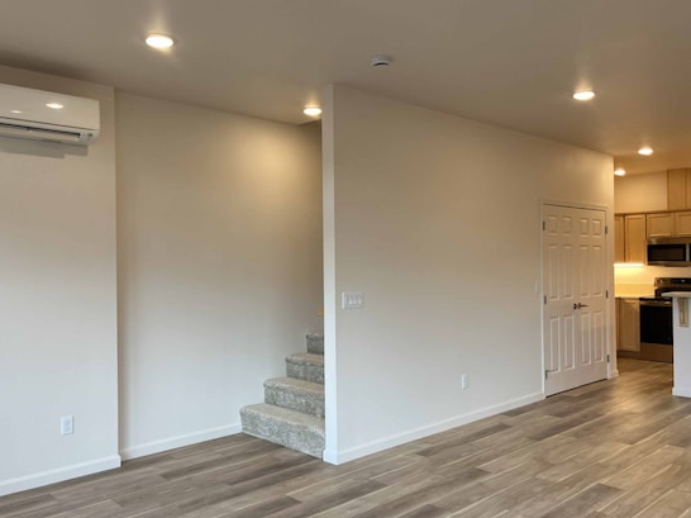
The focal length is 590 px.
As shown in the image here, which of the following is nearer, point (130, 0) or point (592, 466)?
point (130, 0)

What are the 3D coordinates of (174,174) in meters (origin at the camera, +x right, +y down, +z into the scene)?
(-1.32, -0.65, 4.52)

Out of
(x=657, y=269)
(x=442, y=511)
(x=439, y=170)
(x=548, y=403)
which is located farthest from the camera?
(x=657, y=269)

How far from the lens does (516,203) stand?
229 inches

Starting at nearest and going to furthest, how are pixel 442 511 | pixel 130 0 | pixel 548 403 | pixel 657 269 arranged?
pixel 130 0, pixel 442 511, pixel 548 403, pixel 657 269

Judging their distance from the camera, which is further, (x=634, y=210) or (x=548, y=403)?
(x=634, y=210)

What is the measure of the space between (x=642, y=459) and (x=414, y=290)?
2000 millimetres

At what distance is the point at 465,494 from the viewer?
11.8 feet

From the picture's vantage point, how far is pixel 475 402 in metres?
5.31

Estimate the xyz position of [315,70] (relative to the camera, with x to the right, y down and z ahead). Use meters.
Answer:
(-0.19, -1.22, 3.83)

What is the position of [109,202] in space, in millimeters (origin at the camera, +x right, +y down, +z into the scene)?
(-1630, -393, 4033)

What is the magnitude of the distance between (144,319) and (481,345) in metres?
2.94

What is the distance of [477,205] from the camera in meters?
5.39

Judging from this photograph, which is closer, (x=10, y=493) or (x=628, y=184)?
(x=10, y=493)

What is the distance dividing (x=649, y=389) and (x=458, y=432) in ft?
9.35

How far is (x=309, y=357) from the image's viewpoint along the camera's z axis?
5.08 m

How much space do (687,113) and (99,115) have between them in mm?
4670

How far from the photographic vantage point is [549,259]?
6.26 metres

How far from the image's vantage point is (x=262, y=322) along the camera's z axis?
201 inches

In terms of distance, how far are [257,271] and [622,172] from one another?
19.5 feet

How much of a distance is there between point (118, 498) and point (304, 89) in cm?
296

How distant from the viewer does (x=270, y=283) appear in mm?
5157

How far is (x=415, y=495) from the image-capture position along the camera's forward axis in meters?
3.57
